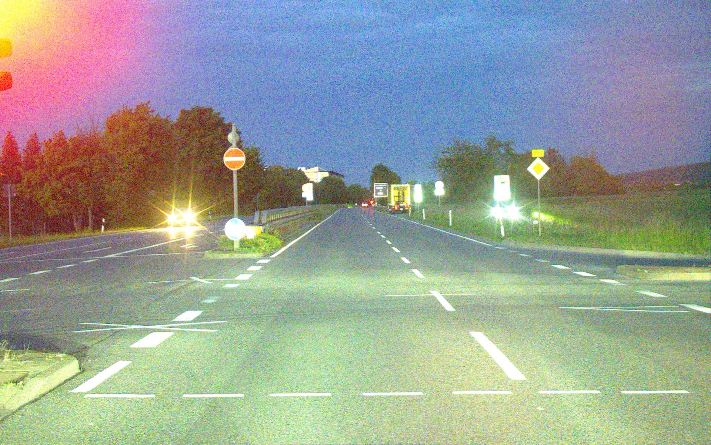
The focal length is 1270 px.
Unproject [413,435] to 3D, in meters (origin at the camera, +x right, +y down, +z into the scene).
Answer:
(0.39, 1.40, 8.26)

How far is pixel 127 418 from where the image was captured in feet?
29.6

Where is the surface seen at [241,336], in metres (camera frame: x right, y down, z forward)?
(-1.28, 1.34, 14.54)

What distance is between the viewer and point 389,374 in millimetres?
11257

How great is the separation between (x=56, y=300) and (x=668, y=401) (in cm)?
1292

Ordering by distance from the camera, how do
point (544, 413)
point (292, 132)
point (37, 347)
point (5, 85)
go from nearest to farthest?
1. point (544, 413)
2. point (5, 85)
3. point (37, 347)
4. point (292, 132)

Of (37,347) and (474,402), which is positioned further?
(37,347)

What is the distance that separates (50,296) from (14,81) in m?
11.4

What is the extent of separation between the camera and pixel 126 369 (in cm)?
1165

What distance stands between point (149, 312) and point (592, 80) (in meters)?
30.7

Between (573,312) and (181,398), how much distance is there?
358 inches

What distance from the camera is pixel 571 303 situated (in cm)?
1917

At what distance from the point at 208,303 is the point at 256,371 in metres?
7.66

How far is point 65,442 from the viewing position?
26.7 ft

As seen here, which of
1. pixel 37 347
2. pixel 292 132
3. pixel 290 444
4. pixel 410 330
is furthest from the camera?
pixel 292 132

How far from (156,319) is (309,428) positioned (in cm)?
827

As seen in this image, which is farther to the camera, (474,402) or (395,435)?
(474,402)

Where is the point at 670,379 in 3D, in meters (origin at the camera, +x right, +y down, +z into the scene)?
(2.75, 1.38, 10.97)

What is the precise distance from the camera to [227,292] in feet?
70.7

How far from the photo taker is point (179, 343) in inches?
543

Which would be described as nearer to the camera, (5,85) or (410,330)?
(5,85)

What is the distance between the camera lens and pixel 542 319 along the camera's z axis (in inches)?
655

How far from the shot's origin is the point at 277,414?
9098 mm
